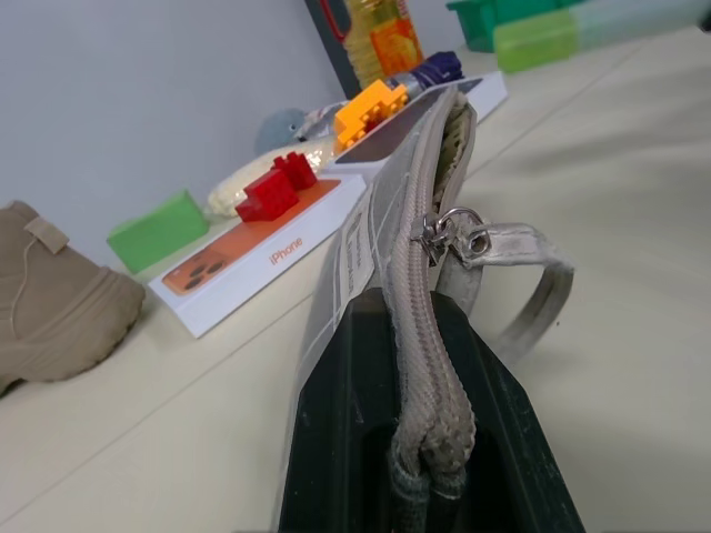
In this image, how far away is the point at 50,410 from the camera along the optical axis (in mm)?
306

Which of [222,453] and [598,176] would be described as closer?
[222,453]

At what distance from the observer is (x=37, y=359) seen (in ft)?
1.065

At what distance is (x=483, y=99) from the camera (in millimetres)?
400

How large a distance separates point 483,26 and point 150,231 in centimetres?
50.8

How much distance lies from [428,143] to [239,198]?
1.313ft

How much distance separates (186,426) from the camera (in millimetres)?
222

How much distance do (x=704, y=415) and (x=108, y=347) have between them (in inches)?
14.24

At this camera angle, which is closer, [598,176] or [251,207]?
[598,176]

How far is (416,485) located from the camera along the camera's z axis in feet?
0.188

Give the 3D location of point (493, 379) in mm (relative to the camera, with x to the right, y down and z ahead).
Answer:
(21, 17, 66)

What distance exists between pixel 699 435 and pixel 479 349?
0.091 meters

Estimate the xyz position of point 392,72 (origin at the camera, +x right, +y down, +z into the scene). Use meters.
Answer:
(0.050, -0.258, 0.576)

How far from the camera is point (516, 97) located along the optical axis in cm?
41.1

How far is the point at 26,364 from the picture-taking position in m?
0.329

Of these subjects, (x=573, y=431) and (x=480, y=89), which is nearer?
(x=573, y=431)

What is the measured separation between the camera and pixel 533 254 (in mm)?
82

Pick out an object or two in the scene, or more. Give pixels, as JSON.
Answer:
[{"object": "grey loop strap", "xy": [552, 291]}]
